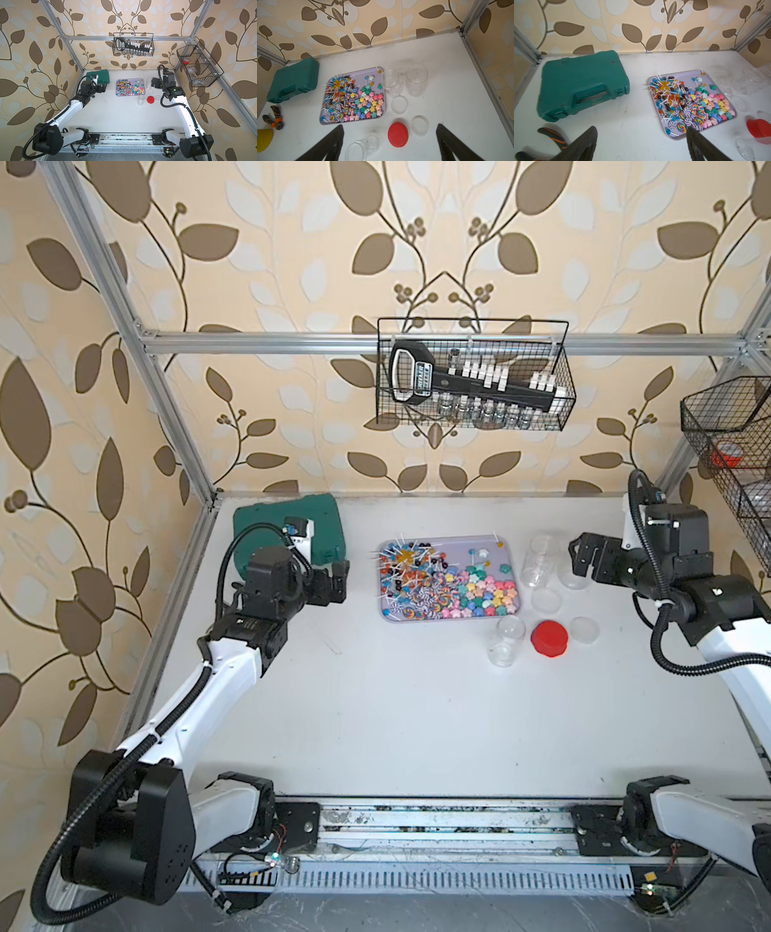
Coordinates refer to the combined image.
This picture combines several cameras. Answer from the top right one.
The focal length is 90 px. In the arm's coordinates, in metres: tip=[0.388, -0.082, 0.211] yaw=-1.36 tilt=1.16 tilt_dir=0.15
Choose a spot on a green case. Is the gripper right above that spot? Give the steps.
Green case: pixel (580, 85)
Going straight down, the gripper lands at: (632, 148)
Gap right in the picture: about -0.168 m
Gap up in the picture: about 0.140 m
Picture right, in the arm's axes = (cos(yaw), sin(yaw)) = (cos(-1.36), sin(-1.36)) = (0.209, -0.978)
Picture up, in the arm's axes = (-sin(yaw), cos(yaw)) = (0.978, 0.209)
Move = gap right * picture right + gap up * picture up = -0.168 * (0.209, -0.978) + 0.140 * (0.978, 0.209) = (0.102, 0.194) m
New position = tip + move = (0.388, -0.082) + (0.102, 0.194) = (0.490, 0.112) m
Distance to move = sqrt(0.102^2 + 0.194^2) = 0.219 m
Lined up (within 0.02 m)? 0.219 >= 0.02, so no
